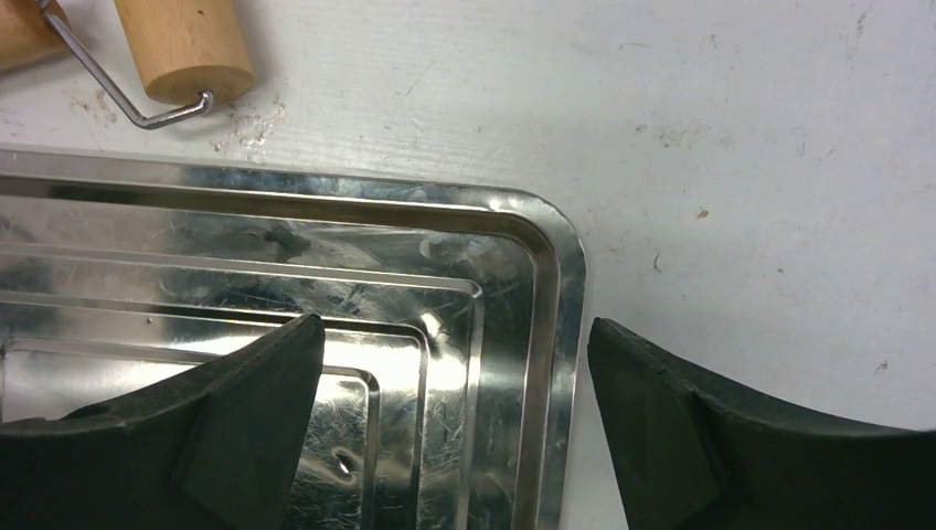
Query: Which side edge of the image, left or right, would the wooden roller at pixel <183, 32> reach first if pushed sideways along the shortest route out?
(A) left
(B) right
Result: (A)
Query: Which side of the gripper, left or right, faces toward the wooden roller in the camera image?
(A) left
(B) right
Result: (A)
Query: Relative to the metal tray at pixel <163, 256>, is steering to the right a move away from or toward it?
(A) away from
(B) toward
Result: (A)
